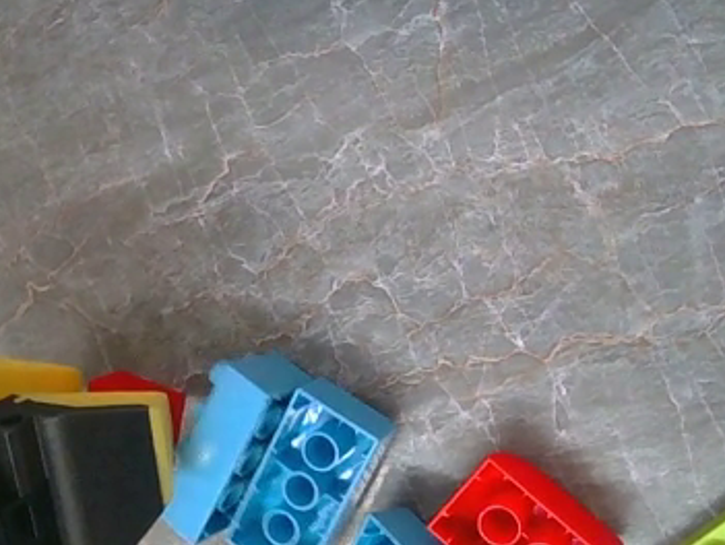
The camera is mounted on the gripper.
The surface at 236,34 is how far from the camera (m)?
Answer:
Roughly 0.28 m.
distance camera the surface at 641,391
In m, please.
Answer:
Roughly 0.24 m from the viewpoint.
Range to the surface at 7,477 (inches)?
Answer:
I'd say 8 in.
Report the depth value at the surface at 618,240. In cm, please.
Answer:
Looks like 24 cm.
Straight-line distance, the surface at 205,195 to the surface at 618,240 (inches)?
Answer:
Around 6 in, point to point.
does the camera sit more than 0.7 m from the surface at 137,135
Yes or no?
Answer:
no
